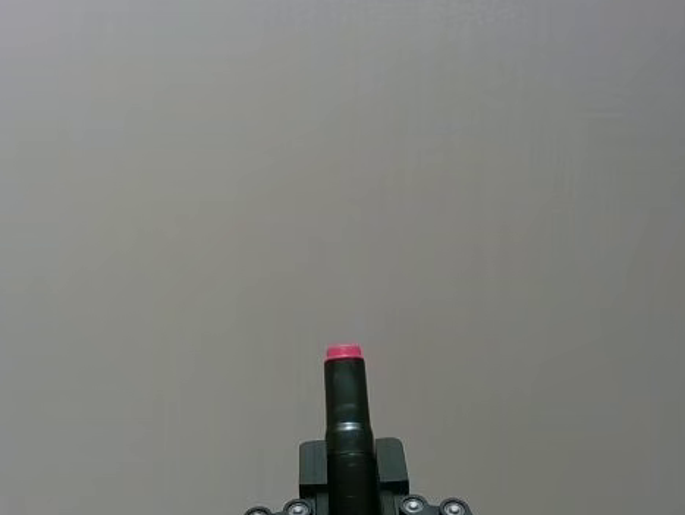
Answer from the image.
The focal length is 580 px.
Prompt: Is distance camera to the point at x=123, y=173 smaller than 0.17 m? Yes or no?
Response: No.

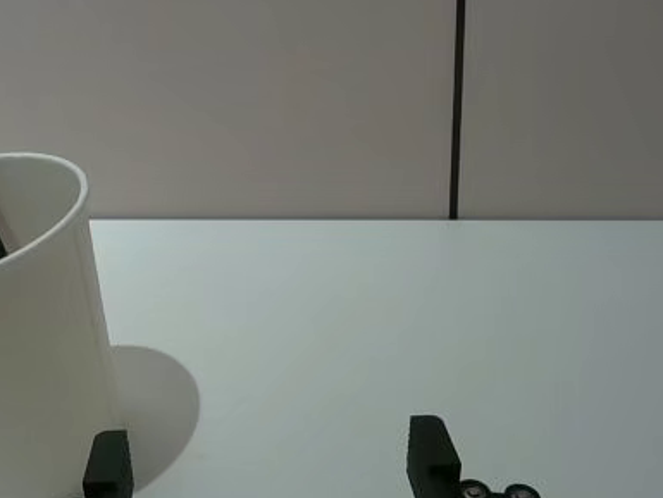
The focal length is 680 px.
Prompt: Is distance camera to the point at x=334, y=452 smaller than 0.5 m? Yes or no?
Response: Yes.

